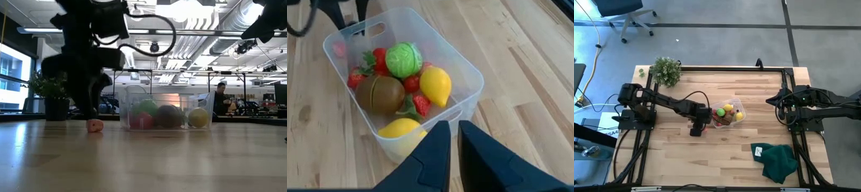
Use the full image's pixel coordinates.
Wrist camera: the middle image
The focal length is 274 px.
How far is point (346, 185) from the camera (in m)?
0.325
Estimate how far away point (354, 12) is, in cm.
53.7
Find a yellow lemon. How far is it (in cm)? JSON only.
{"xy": [435, 85], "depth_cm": 32.9}
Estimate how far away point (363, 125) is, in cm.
37.7
